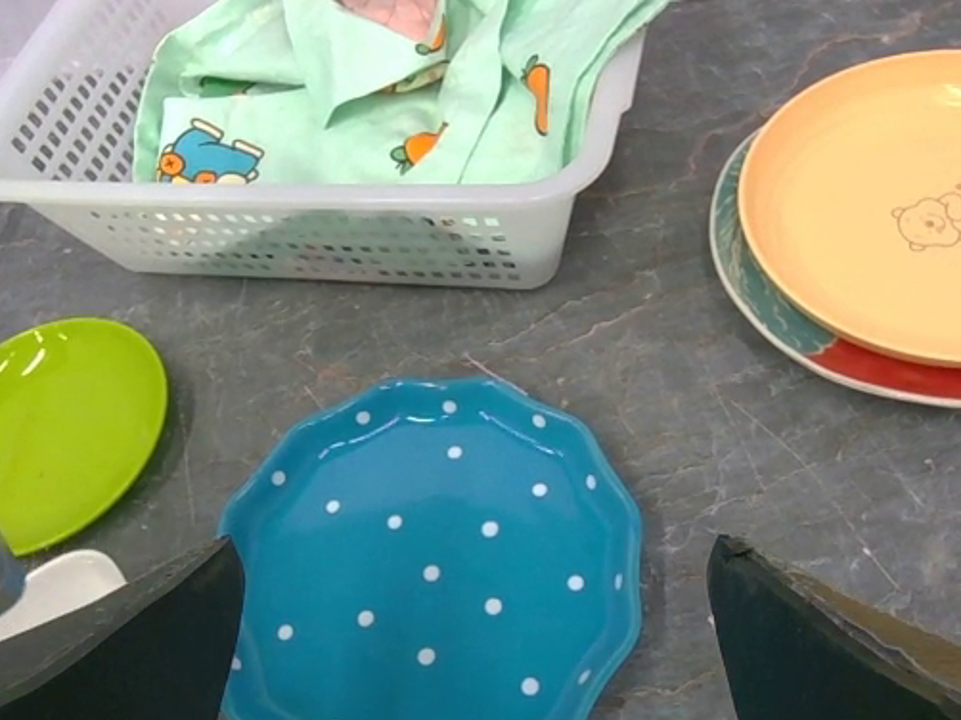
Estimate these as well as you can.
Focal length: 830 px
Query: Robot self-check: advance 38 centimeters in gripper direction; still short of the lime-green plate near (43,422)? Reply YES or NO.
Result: NO.
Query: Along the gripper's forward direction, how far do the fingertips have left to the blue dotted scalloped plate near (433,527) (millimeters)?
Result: 137
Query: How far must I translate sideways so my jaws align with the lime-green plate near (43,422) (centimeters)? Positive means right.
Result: -24.5
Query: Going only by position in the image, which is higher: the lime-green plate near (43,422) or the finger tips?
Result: The lime-green plate near (43,422).
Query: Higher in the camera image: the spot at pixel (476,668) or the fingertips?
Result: The fingertips.
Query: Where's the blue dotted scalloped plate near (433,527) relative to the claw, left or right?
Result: left
